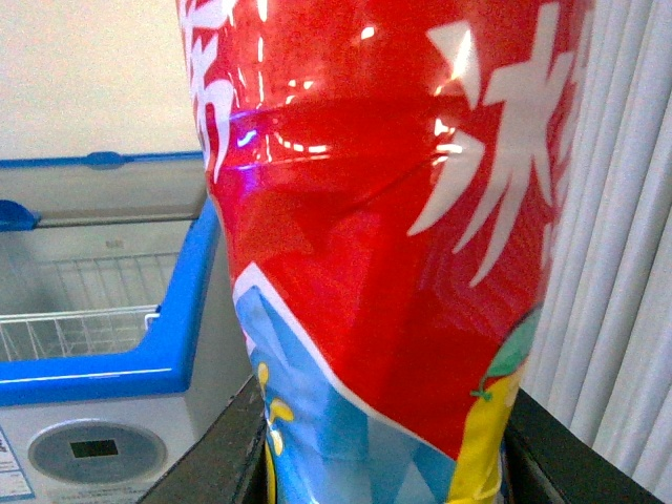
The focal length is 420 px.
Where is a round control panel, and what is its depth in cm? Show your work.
Pixel: (95, 448)
Edges: (28, 452), (165, 452)
Span in the image = 165 − 28 = 137 px
Real span ≈ 11.8 cm
Depth = focal length × real span / span in the image = 420 × 11.8 / 137 = 36.2 cm
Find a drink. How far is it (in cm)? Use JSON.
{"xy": [390, 231], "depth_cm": 5.5}
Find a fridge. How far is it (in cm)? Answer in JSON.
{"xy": [104, 357], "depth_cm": 36.2}
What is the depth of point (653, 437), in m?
0.382
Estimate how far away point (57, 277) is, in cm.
94.9
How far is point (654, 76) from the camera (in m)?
0.341
